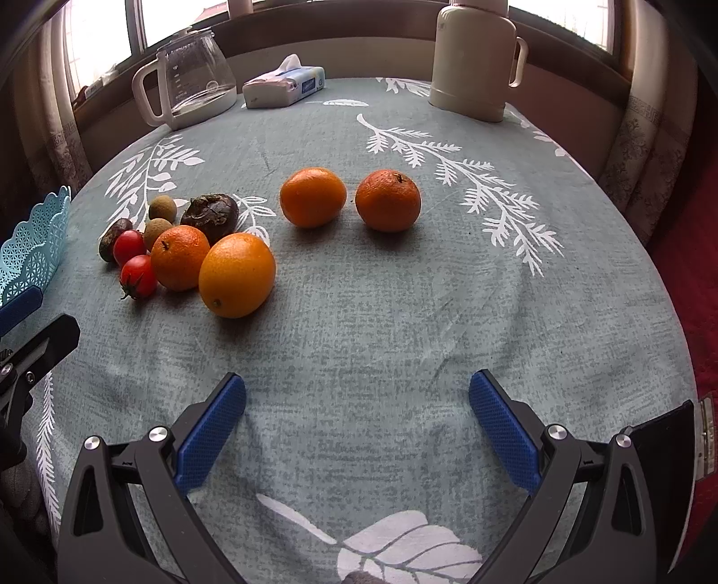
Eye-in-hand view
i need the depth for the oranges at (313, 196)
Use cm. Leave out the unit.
15.1
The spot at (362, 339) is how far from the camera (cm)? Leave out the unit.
12.3
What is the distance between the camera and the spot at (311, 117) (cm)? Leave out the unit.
28.8
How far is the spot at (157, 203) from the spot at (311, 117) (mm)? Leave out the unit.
214
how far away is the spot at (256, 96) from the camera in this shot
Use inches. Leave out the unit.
13.5
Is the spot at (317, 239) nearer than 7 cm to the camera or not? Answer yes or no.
No.
